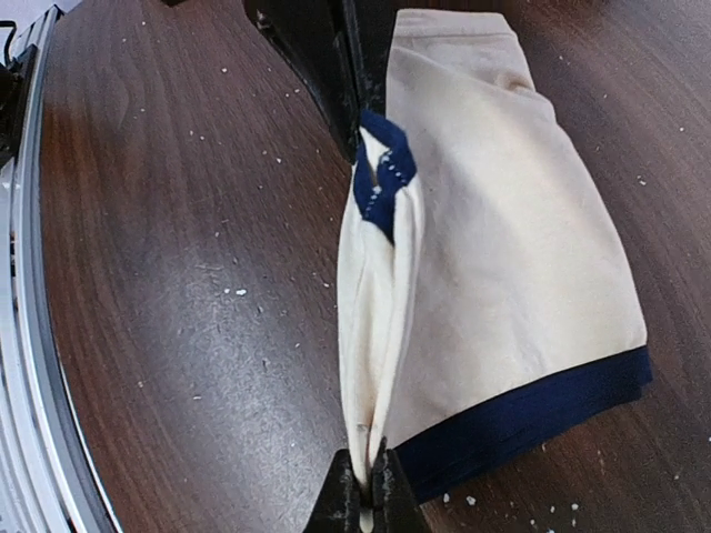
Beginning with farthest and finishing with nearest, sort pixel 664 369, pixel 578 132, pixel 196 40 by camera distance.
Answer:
pixel 196 40 > pixel 578 132 > pixel 664 369

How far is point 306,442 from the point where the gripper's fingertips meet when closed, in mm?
54

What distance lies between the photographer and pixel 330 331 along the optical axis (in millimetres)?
149

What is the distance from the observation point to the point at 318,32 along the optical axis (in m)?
0.09

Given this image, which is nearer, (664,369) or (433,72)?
(664,369)

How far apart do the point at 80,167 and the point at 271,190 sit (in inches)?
6.16

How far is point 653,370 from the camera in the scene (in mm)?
124

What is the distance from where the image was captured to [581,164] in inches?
5.94

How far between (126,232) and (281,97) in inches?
4.46

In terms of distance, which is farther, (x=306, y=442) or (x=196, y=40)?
(x=196, y=40)

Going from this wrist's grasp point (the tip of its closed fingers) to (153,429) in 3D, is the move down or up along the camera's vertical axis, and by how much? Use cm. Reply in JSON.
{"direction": "down", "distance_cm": 2.3}

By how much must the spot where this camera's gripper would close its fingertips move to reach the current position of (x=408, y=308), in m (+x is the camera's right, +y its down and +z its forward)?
(0.011, -0.043, 0.008)

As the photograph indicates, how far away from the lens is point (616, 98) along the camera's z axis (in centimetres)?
16.2

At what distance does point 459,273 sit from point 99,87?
0.30m

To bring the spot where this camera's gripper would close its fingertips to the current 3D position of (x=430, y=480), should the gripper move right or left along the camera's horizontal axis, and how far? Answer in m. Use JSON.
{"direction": "right", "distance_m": 0.024}

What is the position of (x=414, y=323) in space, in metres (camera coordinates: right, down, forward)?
(0.020, 0.023, 0.141)

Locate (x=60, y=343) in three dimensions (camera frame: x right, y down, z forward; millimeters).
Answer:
(-174, 46, 167)

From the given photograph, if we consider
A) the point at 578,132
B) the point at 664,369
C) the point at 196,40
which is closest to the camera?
the point at 664,369

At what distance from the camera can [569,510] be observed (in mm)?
114

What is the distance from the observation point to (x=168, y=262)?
0.17m

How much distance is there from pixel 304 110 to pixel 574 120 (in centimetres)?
14.0

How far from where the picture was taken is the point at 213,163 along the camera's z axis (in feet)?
0.60

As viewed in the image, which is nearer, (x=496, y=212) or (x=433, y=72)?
(x=496, y=212)

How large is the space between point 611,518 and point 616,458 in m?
0.03

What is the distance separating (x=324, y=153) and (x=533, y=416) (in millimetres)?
146

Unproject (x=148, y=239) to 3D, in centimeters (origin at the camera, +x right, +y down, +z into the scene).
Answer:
(-11.1, -1.3, 17.5)

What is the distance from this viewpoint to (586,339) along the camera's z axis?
0.13m
